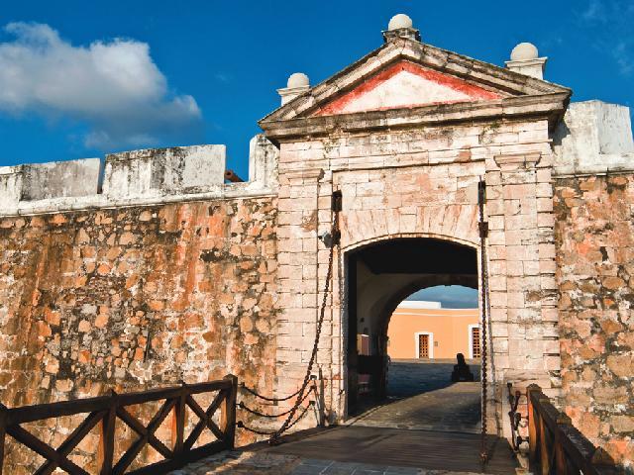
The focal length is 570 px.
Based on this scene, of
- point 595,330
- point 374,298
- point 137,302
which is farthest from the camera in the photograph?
point 374,298

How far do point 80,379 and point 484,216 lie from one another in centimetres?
549

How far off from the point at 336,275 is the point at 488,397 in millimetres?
2071

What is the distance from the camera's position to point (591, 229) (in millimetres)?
6039

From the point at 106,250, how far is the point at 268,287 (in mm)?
2492

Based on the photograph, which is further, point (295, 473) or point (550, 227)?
point (550, 227)

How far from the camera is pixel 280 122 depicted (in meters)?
6.91

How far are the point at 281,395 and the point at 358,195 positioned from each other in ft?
8.01

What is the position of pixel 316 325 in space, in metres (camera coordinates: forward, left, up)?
(6.46, 0.01, -0.99)

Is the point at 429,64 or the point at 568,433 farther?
the point at 429,64

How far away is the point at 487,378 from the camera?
19.3ft

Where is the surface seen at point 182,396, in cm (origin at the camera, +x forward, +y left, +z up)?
(473, 111, -132)

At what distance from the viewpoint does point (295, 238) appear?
6.76 m

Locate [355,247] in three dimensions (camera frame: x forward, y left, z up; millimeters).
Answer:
(6598, -440, -120)

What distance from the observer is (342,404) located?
6.34m

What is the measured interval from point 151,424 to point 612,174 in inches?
205

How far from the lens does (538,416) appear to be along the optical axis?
4652 mm

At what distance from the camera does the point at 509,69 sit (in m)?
6.47

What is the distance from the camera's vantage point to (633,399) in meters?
5.63

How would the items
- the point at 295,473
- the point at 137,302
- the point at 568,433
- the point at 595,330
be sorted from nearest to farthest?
1. the point at 568,433
2. the point at 295,473
3. the point at 595,330
4. the point at 137,302

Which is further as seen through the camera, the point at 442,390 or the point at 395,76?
the point at 442,390

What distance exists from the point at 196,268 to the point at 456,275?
5.88 meters

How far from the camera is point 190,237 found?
24.4 ft
